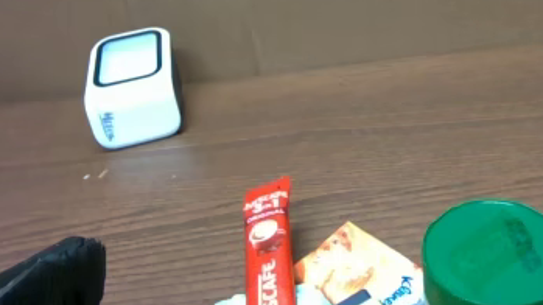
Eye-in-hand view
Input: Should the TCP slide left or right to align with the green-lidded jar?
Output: right
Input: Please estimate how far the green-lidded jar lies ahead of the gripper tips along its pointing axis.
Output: approximately 9.8 cm
